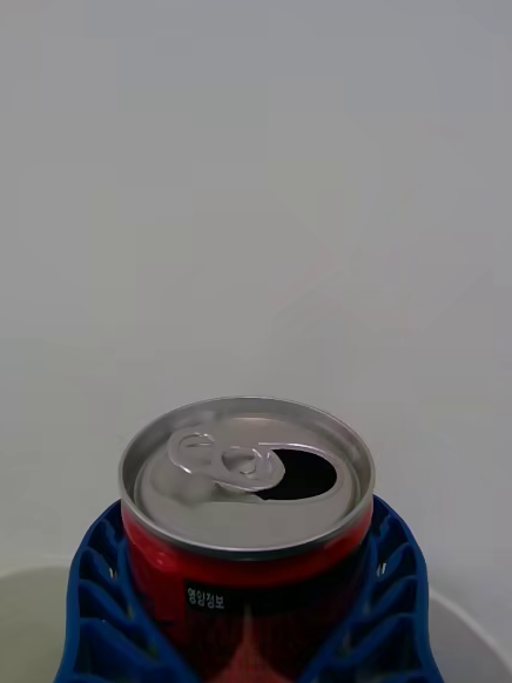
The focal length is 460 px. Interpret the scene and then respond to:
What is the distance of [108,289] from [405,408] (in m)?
0.201

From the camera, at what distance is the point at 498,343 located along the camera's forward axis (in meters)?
0.277

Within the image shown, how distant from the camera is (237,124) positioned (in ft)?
0.820

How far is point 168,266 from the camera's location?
27.7 centimetres

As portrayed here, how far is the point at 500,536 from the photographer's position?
0.319 meters

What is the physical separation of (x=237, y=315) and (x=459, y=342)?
134mm

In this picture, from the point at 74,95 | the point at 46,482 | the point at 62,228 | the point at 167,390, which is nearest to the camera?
the point at 74,95

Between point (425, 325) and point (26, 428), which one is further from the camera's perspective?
point (26, 428)

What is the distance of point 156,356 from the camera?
29.7cm

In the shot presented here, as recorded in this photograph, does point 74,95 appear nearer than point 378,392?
Yes

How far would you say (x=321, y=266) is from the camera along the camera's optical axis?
27.1 centimetres

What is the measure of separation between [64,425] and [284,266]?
18.8 cm

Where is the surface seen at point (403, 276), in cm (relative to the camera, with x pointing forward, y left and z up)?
(26.9, -8.5, 3.8)

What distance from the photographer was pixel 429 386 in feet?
0.950

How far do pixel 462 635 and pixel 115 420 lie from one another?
26.0 centimetres

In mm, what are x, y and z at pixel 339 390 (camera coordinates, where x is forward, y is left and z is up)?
(295, -53, -31)

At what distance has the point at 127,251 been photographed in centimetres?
27.6

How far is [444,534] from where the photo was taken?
0.322m

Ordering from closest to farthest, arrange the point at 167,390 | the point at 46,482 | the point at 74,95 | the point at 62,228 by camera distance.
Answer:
1. the point at 74,95
2. the point at 62,228
3. the point at 167,390
4. the point at 46,482

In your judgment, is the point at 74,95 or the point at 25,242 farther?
the point at 25,242

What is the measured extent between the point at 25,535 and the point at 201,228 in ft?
0.911

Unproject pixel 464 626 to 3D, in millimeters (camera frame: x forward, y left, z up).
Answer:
(286, -129, -177)

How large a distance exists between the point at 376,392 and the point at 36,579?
0.984 ft
